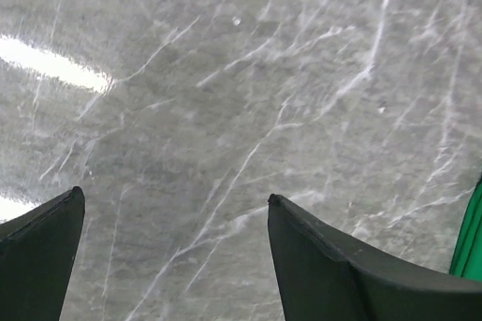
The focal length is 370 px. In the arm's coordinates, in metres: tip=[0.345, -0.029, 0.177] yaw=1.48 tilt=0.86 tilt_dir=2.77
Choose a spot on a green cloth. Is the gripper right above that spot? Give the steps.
Green cloth: pixel (470, 262)
Spot straight below the gripper: (123, 164)
Error right in the picture: about 0.402 m
Error up in the picture: about -0.123 m
Picture right, in the arm's axes = (cos(yaw), sin(yaw)) = (cos(1.48), sin(1.48)) = (0.091, 0.996)
Picture up, in the arm's axes = (-sin(yaw), cos(yaw)) = (-0.996, 0.091)
Move = error right * picture right + error up * picture up = 0.402 * (0.091, 0.996) + (-0.123) * (-0.996, 0.091) = (0.159, 0.389) m
Goal = tip + move = (0.345, -0.029) + (0.159, 0.389) = (0.504, 0.360) m
Distance to move = sqrt(0.159^2 + 0.389^2) = 0.420 m
Lined up (within 0.02 m)? 0.420 >= 0.02, so no
